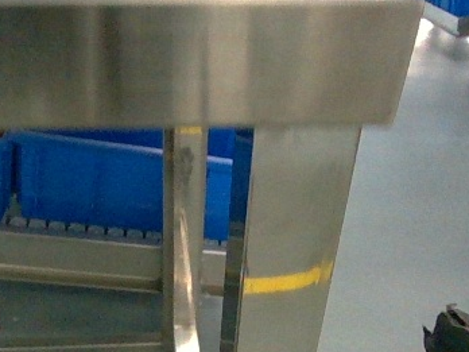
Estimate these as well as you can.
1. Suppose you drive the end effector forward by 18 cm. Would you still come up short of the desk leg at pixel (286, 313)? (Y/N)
N
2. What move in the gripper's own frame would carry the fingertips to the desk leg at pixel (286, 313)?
right by 1.7 in, then down by 3.4 in, then forward by 4.0 in
